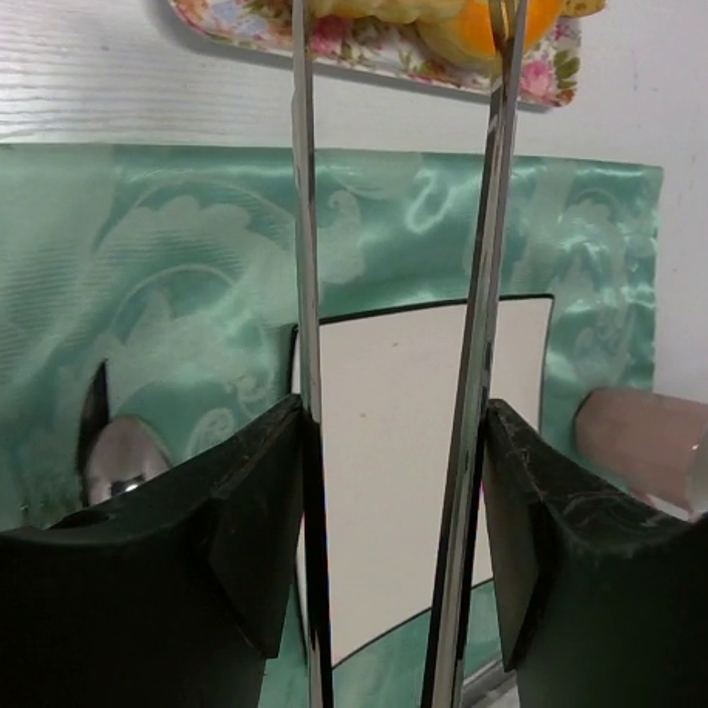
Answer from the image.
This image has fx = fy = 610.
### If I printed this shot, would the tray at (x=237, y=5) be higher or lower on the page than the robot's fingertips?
higher

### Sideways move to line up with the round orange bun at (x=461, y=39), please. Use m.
right: 0.03

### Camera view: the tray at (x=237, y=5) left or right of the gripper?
left

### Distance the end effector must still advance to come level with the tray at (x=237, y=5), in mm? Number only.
227

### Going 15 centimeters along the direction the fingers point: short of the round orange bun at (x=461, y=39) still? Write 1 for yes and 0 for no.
1

